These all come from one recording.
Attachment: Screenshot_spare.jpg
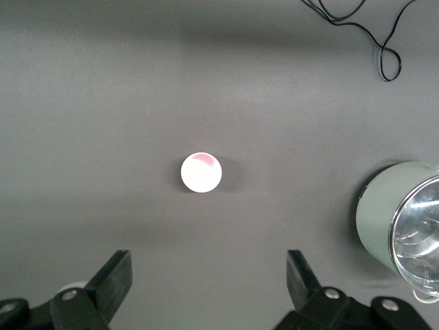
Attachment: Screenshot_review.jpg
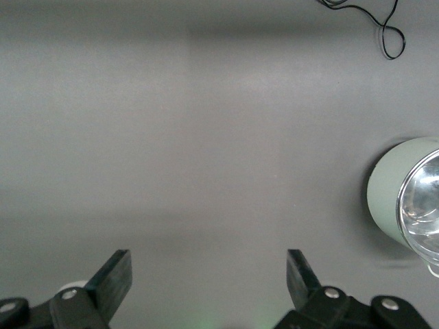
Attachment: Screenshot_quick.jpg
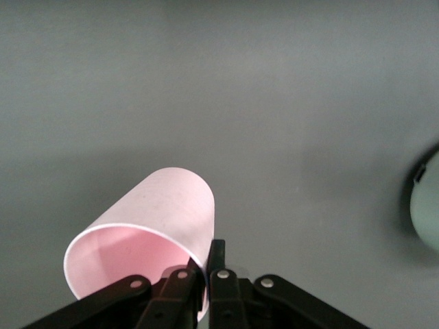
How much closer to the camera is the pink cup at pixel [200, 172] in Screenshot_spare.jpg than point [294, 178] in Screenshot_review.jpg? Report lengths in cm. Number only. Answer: 11.0
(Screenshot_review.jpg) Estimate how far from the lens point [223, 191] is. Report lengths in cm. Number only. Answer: 63.2
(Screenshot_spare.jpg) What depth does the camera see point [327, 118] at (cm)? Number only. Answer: 58.2
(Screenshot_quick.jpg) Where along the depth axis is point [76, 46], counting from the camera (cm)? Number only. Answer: 36.5
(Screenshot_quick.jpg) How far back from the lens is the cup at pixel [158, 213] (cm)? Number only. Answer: 12.3
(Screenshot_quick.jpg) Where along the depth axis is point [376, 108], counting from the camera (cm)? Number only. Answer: 43.9
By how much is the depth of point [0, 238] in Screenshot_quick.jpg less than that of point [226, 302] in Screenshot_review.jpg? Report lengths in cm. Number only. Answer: 24.0
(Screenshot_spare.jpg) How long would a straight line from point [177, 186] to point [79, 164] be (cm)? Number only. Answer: 21.0
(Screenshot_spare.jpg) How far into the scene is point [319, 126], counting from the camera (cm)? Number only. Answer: 58.4
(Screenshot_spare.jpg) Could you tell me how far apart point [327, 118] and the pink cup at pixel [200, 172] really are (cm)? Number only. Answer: 30.4
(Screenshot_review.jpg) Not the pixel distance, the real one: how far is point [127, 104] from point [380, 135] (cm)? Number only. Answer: 58.6
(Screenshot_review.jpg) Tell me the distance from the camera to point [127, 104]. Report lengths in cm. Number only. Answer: 61.0
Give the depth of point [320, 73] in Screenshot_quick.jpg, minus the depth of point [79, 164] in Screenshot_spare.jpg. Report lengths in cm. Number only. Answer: -14.6
